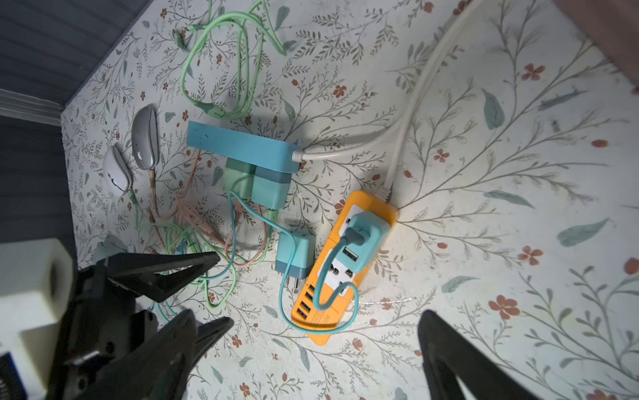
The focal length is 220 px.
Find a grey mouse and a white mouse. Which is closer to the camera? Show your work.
Grey mouse: pixel (145, 138), depth ≈ 40.0 cm
White mouse: pixel (116, 174), depth ≈ 44.7 cm
Depths: 40.0 < 44.7
Closer: grey mouse
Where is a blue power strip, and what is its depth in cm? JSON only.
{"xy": [241, 145], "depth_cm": 25.9}
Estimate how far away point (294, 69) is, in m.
0.288
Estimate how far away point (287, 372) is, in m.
0.293
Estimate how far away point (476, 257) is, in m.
0.202
